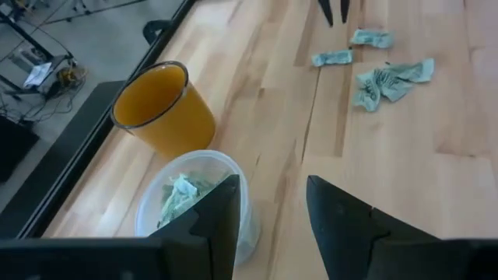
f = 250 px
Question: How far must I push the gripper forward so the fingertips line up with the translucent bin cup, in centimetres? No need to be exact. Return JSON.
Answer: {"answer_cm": 12}

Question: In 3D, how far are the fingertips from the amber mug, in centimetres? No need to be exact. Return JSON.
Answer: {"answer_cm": 30}

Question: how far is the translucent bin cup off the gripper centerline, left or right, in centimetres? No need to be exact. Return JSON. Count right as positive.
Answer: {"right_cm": -5}

